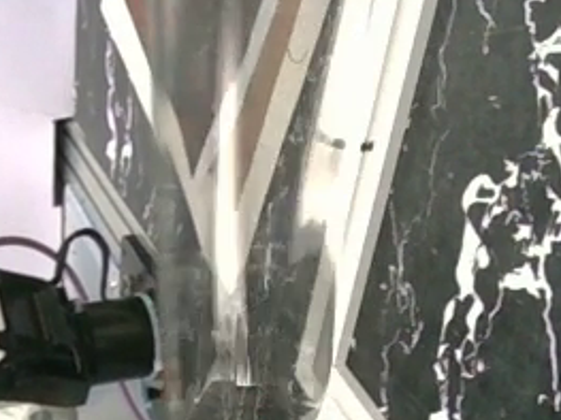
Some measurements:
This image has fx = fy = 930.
Point (463,267) lies at roughly 36 cm from the camera.
Depth comparison of point (481,182) and point (28,363): the farther is point (28,363).
Going straight from point (406,124) to point (75,135) covers 56 cm.
The distance of point (28,363) from point (525,218) is about 39 cm.
The difference in camera distance, point (75,135) minus point (525,218), is 57 cm.
Point (406,124) and point (118,318) differ in depth, and the closer of them is point (406,124).
